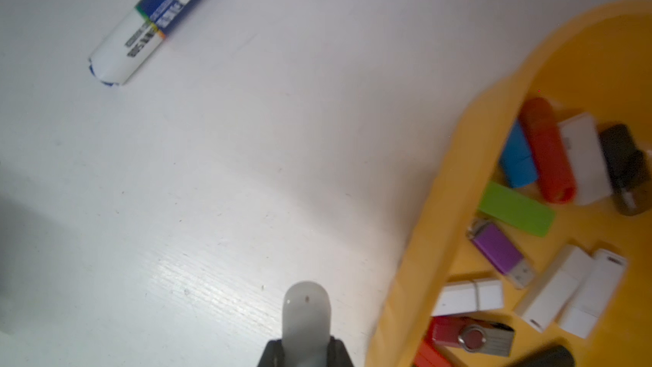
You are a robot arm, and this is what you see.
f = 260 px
Input: Please, the length of the red swivel drive at (556,181)? Roughly is fine. Say it as you would aloud.
Output: seven centimetres
Input: How far do you reckon the red swivel drive at (556,181) is from the usb flash drive at (487,236)? Roughly is fine. Say it as you would aloud.
Output: five centimetres
